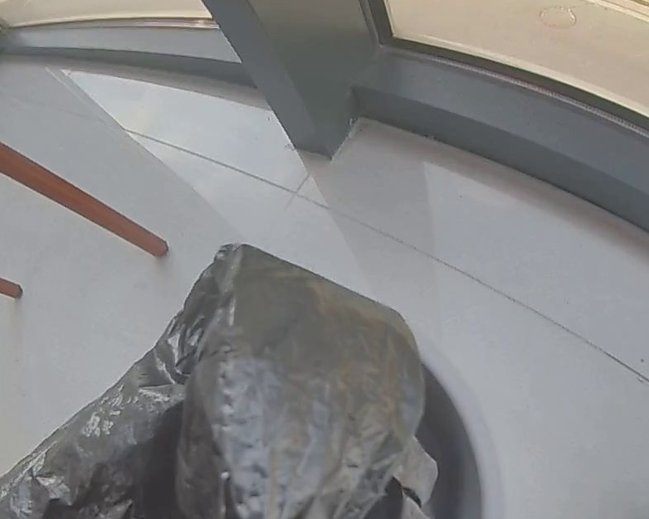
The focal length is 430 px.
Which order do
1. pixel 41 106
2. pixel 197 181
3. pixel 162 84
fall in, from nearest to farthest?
1. pixel 197 181
2. pixel 162 84
3. pixel 41 106

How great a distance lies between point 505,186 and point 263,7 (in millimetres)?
305

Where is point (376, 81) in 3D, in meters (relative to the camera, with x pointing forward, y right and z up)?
(0.518, 0.065, 0.213)

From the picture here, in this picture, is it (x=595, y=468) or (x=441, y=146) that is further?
(x=441, y=146)

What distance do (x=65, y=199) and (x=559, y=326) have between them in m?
0.528

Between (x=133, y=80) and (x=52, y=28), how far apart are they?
480mm

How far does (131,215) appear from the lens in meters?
0.640

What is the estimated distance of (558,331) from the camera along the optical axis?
39.8 centimetres

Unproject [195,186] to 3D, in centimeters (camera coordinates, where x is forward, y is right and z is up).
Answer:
(61.7, -18.5, 11.1)

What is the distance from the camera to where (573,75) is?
42.9 cm

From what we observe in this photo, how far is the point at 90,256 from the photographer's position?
0.634 meters

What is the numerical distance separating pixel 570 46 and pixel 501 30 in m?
0.074

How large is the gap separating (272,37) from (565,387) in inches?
16.59

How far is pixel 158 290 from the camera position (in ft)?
1.840

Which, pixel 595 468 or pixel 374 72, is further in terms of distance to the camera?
pixel 374 72

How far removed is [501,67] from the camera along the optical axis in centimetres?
47.2

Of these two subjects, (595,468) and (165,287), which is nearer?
(595,468)

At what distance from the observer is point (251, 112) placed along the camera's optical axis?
2.114 feet

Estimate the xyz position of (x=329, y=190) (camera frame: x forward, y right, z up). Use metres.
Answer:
(0.541, 0.007, 0.085)

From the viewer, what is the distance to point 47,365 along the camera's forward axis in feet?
1.885

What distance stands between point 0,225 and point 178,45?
536 mm

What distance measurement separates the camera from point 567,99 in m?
0.436

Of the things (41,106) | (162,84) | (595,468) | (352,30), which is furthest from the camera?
(41,106)
